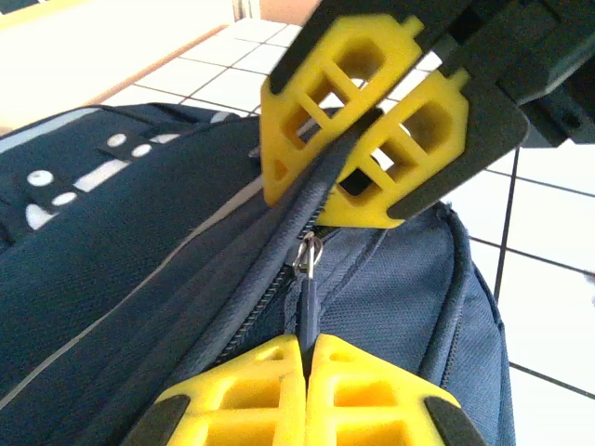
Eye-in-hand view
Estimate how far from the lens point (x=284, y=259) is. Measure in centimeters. 9.1 centimeters
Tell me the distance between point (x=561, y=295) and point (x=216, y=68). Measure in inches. 20.2 inches
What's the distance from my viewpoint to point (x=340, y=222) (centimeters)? 11.0 centimeters
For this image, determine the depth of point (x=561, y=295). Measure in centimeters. 26.5 centimeters
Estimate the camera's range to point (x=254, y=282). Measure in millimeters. 86 millimeters
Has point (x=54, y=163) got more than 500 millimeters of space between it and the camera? nope
